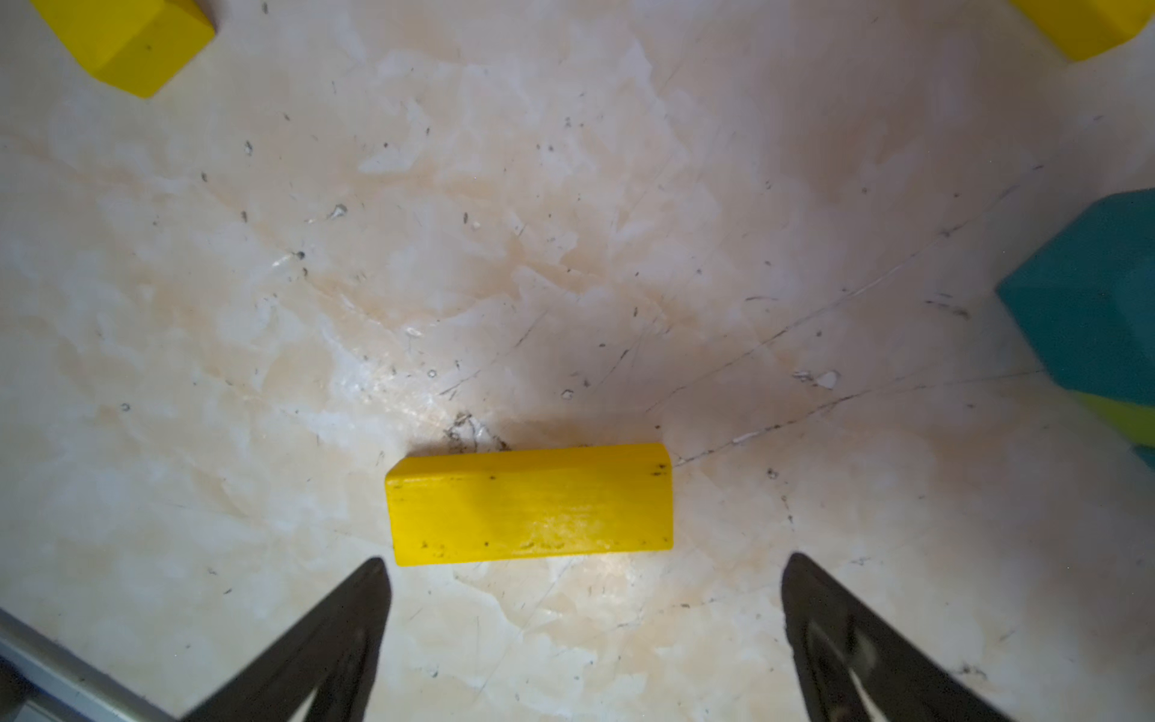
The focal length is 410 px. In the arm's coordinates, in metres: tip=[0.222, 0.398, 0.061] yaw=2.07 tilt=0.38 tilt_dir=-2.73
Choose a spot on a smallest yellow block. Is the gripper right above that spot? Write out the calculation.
Smallest yellow block: at (130, 41)
Spot straight below the gripper: (578, 516)
Offset right in the picture ~ -0.119 m
Offset up in the picture ~ 0.126 m
Picture right, in the arm's axes = (cos(yaw), sin(yaw)) = (cos(2.07), sin(2.07)) = (-0.479, 0.878)
Picture up, in the arm's axes = (-sin(yaw), cos(yaw)) = (-0.878, -0.479)
Move = offset right * picture right + offset up * picture up = -0.119 * (-0.479, 0.878) + 0.126 * (-0.878, -0.479) = (-0.054, -0.165) m
New position = tip + move = (0.222, 0.398) + (-0.054, -0.165) = (0.168, 0.233) m
Length of the move = sqrt((-0.054)**2 + (-0.165)**2) = 0.174 m
Lined up (within 0.02 m)? 0.174 >= 0.02, so no
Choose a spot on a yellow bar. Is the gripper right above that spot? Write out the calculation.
Yellow bar: at (511, 505)
Spot straight below the gripper: (578, 516)
Offset right in the picture ~ -0.021 m
Offset up in the picture ~ 0.003 m
Picture right, in the arm's axes = (cos(yaw), sin(yaw)) = (cos(2.07), sin(2.07)) = (-0.479, 0.878)
Picture up, in the arm's axes = (-sin(yaw), cos(yaw)) = (-0.878, -0.479)
Move = offset right * picture right + offset up * picture up = -0.021 * (-0.479, 0.878) + 0.003 * (-0.878, -0.479) = (0.007, -0.020) m
New position = tip + move = (0.222, 0.398) + (0.007, -0.020) = (0.229, 0.378) m
Length of the move = sqrt(0.007**2 + (-0.020)**2) = 0.021 m
Lined up (within 0.02 m)? 0.021 >= 0.02, so no
